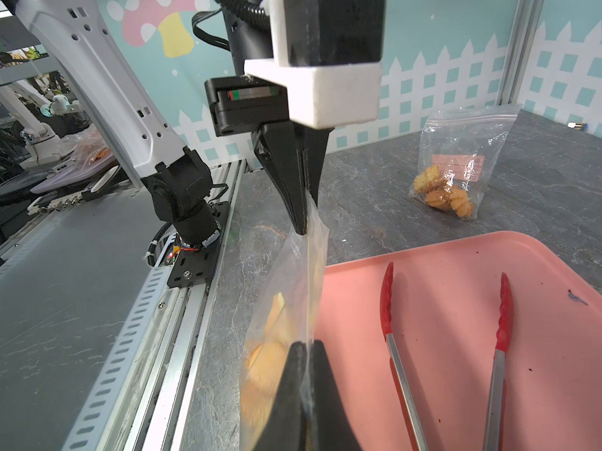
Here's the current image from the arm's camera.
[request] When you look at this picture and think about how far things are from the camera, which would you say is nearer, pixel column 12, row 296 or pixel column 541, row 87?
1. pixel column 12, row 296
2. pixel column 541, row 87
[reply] 1.
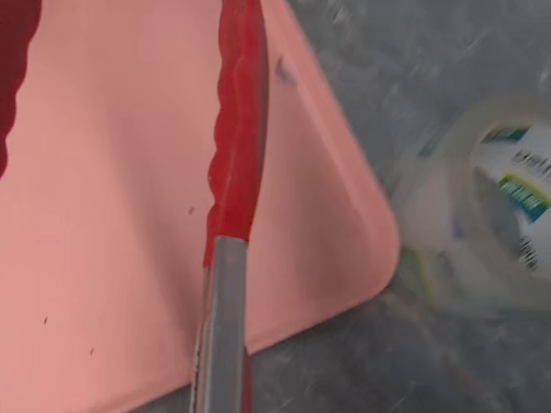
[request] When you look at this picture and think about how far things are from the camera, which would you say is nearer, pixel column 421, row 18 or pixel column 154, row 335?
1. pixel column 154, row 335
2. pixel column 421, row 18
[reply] 1.
